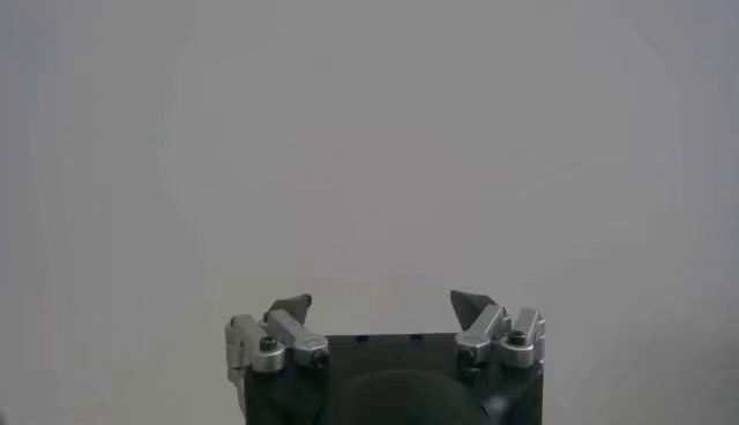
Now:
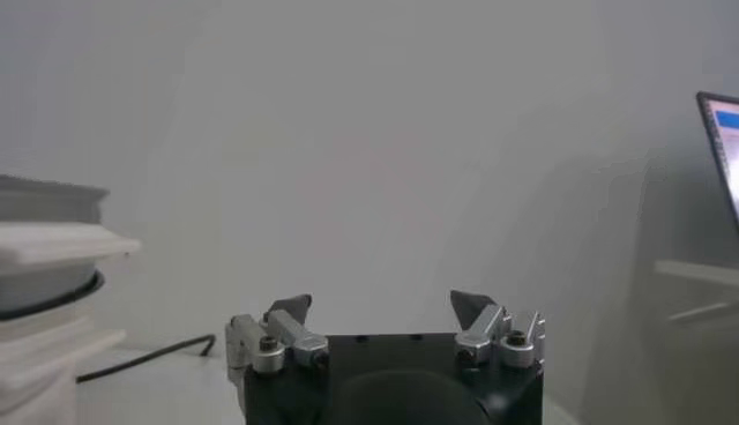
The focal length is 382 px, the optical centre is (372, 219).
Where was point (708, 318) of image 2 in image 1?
out of view
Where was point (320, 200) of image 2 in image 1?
hidden
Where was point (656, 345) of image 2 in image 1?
out of view
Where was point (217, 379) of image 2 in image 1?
out of view
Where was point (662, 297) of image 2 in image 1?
out of view
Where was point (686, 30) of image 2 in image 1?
out of view
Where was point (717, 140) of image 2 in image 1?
out of view
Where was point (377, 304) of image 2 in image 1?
out of view
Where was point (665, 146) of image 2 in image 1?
out of view
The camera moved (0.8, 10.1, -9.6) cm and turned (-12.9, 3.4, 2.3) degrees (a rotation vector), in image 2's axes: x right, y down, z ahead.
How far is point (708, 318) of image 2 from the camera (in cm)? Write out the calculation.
Same point in image 1: out of view, so can't triangulate
Estimated depth ≈ 48.6 cm
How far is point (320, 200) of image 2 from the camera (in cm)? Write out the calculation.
Same point in image 1: hidden, so can't triangulate
Estimated depth ≈ 55.1 cm
